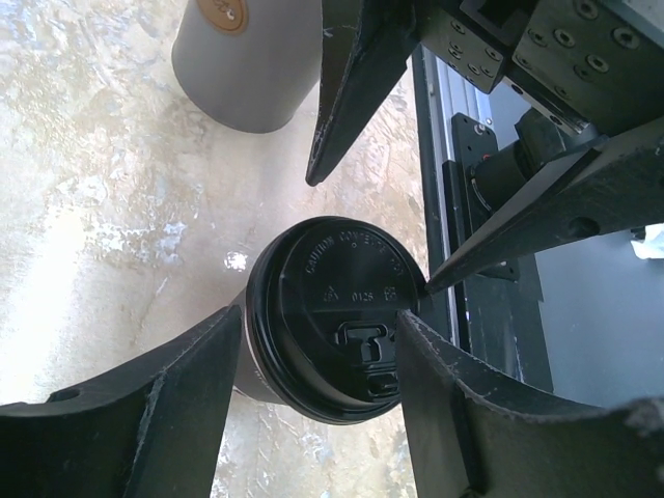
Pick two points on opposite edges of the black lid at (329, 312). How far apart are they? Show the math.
True size ≈ 8.4 cm
Edge pixels: (308, 415), (350, 220)
Size in pixels = √((350 − 308)² + (415 − 220)²) = 199 px
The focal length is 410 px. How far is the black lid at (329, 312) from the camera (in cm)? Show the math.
Depth = focal length × true size / size in pixels = 410 × 8.4 / 199 = 17.3 cm
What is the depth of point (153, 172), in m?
0.266
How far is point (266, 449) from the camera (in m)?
0.246
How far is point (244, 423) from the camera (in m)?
0.244
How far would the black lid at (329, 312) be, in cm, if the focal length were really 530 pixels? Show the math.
Depth = focal length × true size / size in pixels = 530 × 8.4 / 199 = 22.4 cm
